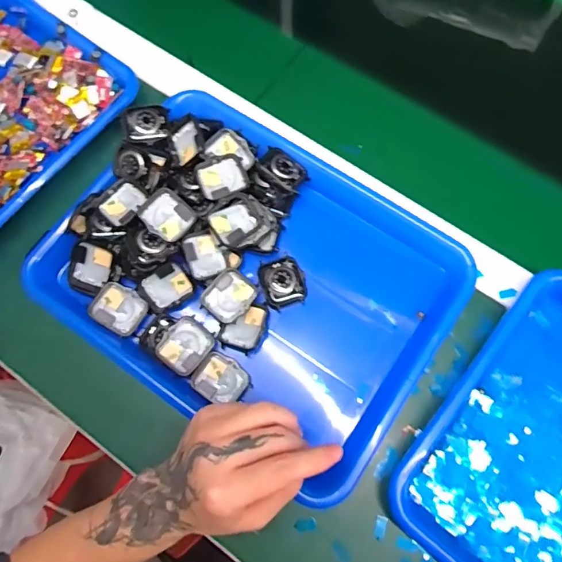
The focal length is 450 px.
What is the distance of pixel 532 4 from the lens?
64.0cm

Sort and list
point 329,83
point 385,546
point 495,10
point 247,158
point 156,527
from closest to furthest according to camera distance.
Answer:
1. point 156,527
2. point 385,546
3. point 247,158
4. point 329,83
5. point 495,10

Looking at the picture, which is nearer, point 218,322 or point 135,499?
point 135,499

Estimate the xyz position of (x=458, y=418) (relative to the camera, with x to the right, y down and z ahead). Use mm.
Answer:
(145, 112, 370)

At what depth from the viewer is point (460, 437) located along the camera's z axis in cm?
36.6

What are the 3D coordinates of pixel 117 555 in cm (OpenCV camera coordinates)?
(-12.1, 20.4, 33.6)

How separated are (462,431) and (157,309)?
276 millimetres

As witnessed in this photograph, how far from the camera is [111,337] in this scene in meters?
0.39

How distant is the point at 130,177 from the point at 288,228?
0.15 meters

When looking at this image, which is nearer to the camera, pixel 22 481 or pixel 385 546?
pixel 385 546

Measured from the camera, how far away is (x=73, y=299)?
39.9 cm

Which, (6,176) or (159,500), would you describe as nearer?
(159,500)

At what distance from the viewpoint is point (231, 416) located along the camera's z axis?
1.020 ft

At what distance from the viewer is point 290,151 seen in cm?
42.3

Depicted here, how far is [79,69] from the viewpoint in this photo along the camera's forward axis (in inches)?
17.91

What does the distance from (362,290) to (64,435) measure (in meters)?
0.47

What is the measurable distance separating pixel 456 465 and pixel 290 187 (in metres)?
0.27

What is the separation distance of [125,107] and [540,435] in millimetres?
470

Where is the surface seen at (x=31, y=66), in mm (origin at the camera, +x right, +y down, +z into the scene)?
(-256, -220, 465)

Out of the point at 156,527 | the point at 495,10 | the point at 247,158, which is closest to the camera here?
the point at 156,527

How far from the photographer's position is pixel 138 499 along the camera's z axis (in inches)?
13.33

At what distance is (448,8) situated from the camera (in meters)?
0.70

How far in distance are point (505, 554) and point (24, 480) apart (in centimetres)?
55.4
